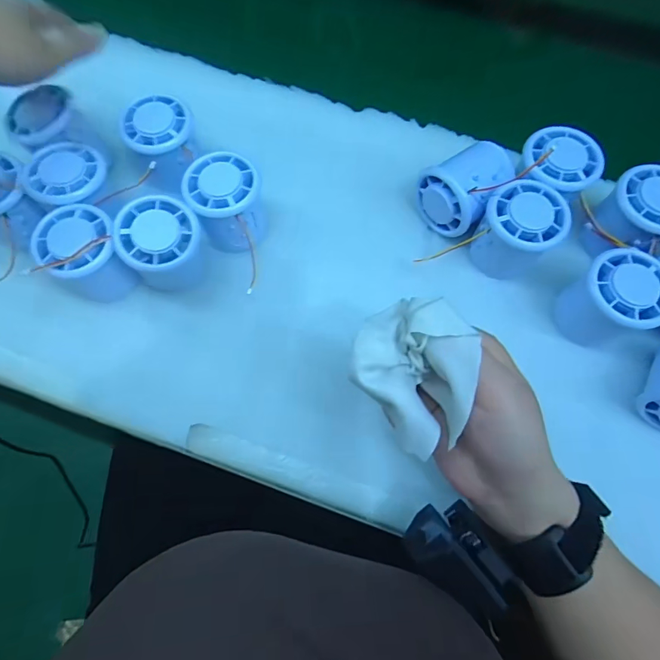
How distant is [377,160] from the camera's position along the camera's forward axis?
37.9 centimetres

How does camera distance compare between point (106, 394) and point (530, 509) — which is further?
point (106, 394)

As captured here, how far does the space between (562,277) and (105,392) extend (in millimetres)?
355

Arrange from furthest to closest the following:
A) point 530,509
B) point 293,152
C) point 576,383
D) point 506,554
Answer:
point 293,152 → point 576,383 → point 506,554 → point 530,509

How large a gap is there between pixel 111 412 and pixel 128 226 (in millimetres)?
133

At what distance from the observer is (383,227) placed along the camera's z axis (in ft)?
1.18

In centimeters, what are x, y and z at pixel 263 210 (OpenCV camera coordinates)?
(-5.7, -10.2, 35.8)

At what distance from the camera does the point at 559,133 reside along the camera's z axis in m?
0.32

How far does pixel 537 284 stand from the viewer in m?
0.33

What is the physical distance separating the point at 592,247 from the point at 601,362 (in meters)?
0.09

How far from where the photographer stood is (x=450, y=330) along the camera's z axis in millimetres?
195

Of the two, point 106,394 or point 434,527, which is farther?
point 106,394

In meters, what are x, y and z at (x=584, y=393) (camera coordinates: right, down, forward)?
(0.189, 0.047, 0.315)

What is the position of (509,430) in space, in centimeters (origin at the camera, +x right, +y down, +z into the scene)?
(7.9, 4.4, 18.7)

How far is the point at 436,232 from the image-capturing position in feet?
1.14

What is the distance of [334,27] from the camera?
890mm

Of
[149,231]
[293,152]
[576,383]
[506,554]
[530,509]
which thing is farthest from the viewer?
[293,152]

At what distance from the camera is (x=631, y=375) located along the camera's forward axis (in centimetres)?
30.2

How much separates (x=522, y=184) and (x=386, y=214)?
108mm

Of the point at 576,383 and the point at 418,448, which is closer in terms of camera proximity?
the point at 418,448

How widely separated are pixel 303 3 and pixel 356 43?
16.4 cm

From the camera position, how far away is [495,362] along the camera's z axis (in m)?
0.19
